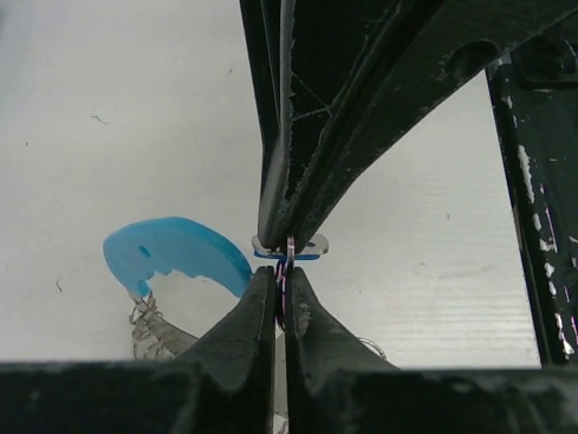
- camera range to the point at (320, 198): 11.4 centimeters.
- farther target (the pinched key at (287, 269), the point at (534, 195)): The point at (534, 195).
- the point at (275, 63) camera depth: 10.8 centimeters.
